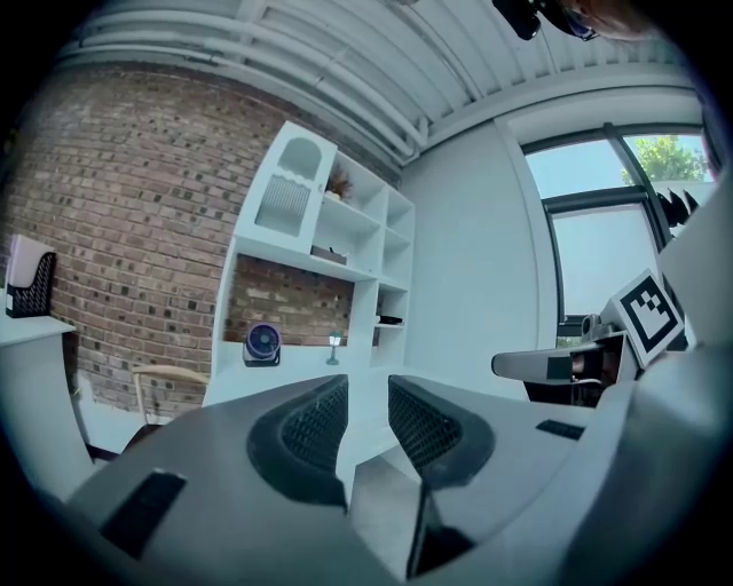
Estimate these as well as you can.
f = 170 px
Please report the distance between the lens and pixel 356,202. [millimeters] about 1165 mm
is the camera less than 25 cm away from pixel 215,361 no
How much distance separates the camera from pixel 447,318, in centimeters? about 99.2 cm
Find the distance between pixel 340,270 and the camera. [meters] about 0.861 m
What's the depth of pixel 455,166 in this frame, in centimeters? about 114.4 cm
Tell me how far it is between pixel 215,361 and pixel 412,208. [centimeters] about 142.4 cm
